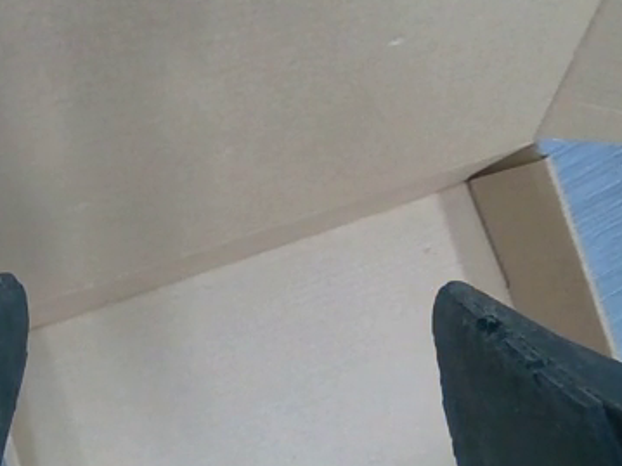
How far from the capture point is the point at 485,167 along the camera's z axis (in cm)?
38.0

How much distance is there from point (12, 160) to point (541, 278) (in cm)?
26.4

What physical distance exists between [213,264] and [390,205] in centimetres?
9.7

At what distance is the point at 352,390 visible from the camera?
37.3cm

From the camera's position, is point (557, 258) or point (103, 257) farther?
point (557, 258)

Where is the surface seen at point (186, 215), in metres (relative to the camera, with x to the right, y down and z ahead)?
(-0.046, -0.006, 0.271)

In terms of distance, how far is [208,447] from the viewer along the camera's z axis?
1.135 feet

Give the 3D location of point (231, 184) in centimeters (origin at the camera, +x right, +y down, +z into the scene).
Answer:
(-2.9, -1.8, 26.8)

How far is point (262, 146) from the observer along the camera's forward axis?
0.260 meters

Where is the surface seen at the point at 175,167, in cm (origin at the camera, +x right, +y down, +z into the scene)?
(-4.5, -2.2, 24.7)

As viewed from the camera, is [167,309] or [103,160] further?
[167,309]

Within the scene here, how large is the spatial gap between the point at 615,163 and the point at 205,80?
0.985 ft

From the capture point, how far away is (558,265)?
1.193 feet

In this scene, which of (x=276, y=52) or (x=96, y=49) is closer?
(x=96, y=49)

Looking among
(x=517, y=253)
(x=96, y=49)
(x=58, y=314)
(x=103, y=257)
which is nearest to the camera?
(x=96, y=49)

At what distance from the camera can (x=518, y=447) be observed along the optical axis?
0.107 meters

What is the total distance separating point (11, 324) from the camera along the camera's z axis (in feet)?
0.441

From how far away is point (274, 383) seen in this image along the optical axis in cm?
35.9

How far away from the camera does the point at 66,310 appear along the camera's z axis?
31.7 centimetres

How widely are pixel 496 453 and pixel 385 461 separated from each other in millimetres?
272

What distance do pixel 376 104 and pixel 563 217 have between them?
12.4 centimetres

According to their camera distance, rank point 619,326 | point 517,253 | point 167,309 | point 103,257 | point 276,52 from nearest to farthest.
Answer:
point 276,52 < point 103,257 < point 167,309 < point 517,253 < point 619,326
